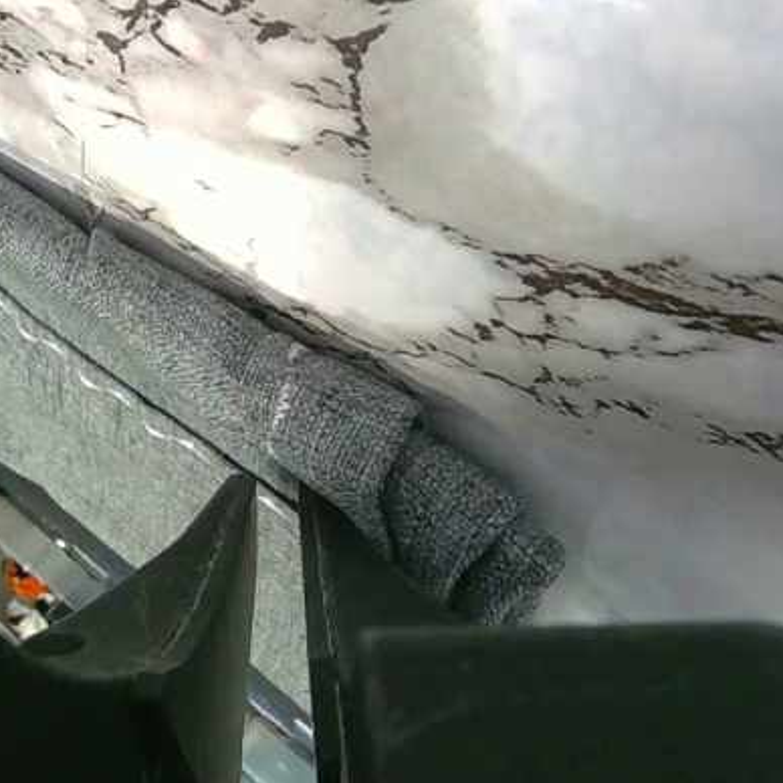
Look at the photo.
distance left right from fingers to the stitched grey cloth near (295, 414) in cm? Right by 0.4 centimeters.
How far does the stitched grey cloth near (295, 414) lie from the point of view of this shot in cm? 11.9 centimeters.
